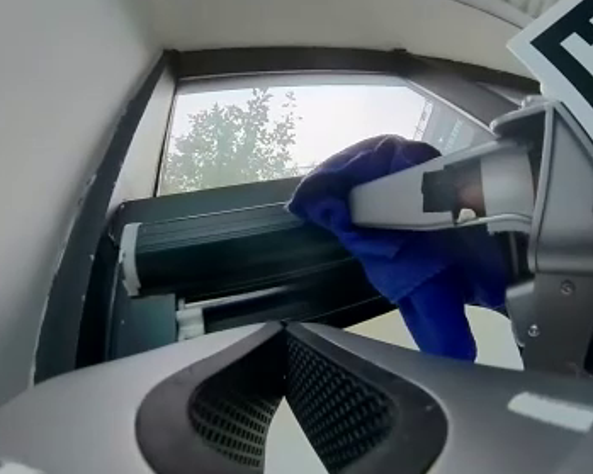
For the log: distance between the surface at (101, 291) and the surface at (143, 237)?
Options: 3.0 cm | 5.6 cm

5.6 cm

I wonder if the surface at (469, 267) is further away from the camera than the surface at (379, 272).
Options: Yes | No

No

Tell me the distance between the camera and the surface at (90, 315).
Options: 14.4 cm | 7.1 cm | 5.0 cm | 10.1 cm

14.4 cm

